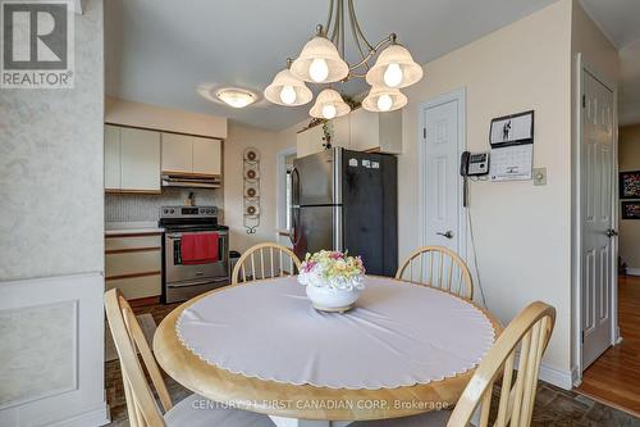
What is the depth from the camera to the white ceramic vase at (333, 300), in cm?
112.5
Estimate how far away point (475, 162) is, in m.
2.303
